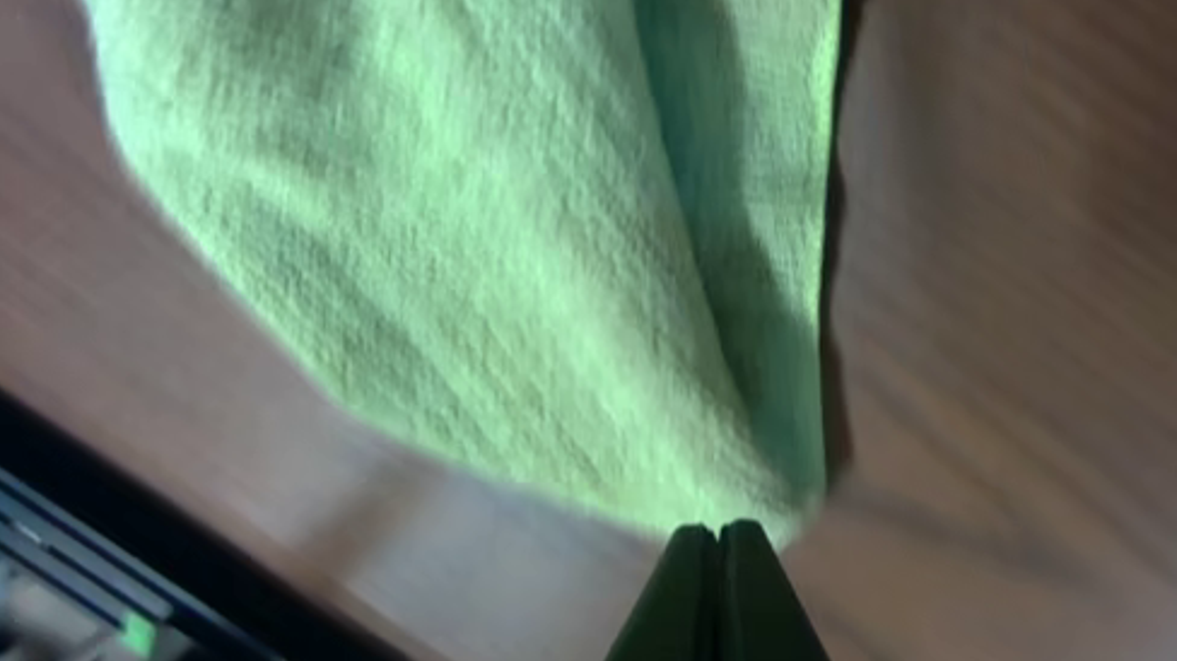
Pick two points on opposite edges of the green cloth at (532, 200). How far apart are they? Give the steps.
Real size ≈ 14.1 cm
Edge pixels: (155, 200), (823, 200)
Apparent size = 823 - 155 = 668 px
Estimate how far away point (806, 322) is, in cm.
17.5
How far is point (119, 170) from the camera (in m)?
0.222
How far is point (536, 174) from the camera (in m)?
0.143
